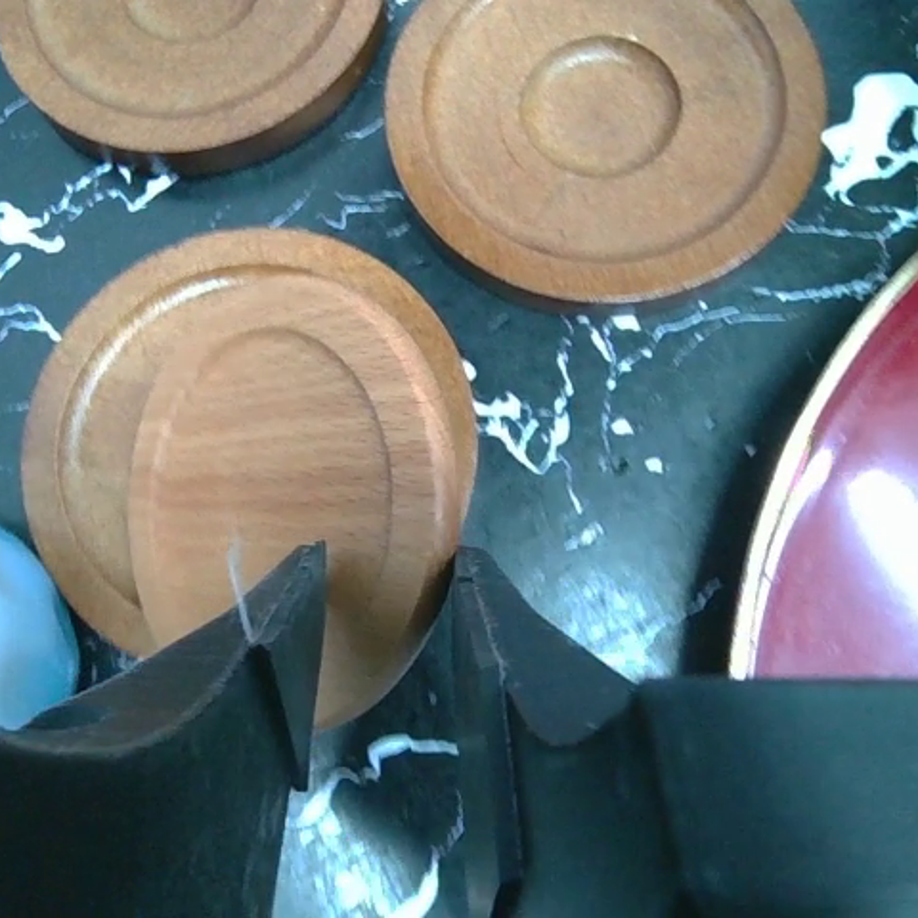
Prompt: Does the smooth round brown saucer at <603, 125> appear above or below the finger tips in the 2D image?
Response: above

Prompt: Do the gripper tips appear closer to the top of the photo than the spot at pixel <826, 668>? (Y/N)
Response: Y

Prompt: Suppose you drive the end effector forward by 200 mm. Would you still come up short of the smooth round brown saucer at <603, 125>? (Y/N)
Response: N

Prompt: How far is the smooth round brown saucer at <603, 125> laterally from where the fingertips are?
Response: 54 mm to the right

